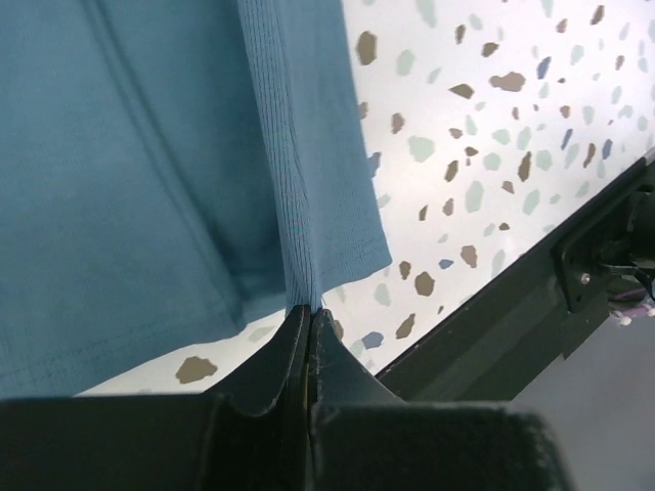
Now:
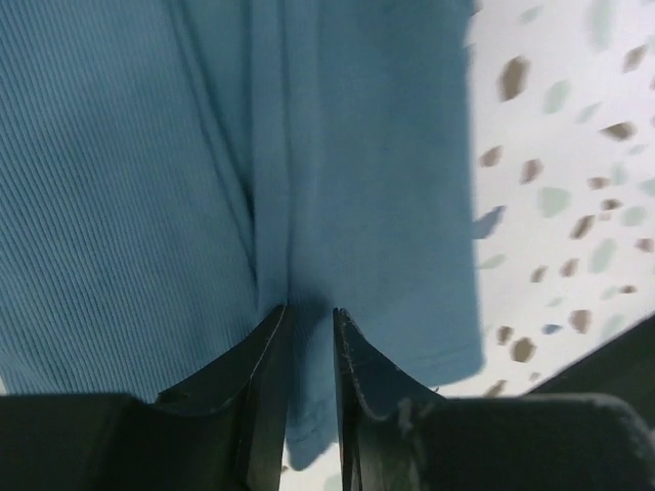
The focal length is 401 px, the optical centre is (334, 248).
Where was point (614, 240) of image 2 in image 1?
[481, 182]
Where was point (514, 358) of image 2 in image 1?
[418, 292]
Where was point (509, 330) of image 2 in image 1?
[409, 265]
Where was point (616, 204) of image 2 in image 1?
[474, 151]
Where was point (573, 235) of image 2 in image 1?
[445, 178]
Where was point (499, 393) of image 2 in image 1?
[411, 326]
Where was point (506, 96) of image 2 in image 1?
[363, 62]
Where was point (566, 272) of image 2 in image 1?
[446, 211]
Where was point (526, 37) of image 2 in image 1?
[371, 15]
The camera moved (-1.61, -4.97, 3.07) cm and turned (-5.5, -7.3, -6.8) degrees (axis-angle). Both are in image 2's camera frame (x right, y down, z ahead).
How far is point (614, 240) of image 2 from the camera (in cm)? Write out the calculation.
Match in image 1: (481, 182)
Lens distortion: small
With the camera's turn undone = (481, 182) rotated by (5.5, 7.3, 6.8) degrees = (556, 159)
Shift in y = 159 - 240 = -81 px
Pixels from centre = 159 - 248 = -89 px
Depth = (focal length * move down - pixels from centre * move ahead) / shift = (401 * (-4.97) - (-89) * 3.07) / (-81) = (-1992.97 - (-273.23)) / (-81) = -1719.74 / (-81) = 21.2 cm
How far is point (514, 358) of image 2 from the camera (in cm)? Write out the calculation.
Match in image 1: (418, 292)
Lens distortion: small
With the camera's turn undone = (418, 292) rotated by (5.5, 7.3, 6.8) degrees = (468, 267)
Shift in y = 267 - 358 = -91 px
Pixels from centre = 267 - 248 = 19 px
Depth = (focal length * move down - pixels from centre * move ahead) / shift = (401 * (-4.97) - 19 * 3.07) / (-91) = (-1992.97 - 58.33) / (-91) = -2051.3 / (-91) = 22.5 cm
